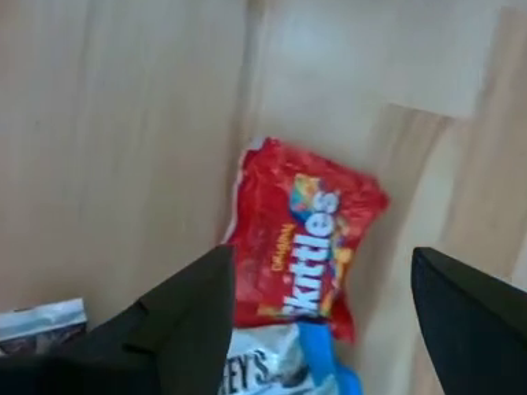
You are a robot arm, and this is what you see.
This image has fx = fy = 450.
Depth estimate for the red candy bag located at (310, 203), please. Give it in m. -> 0.172 m
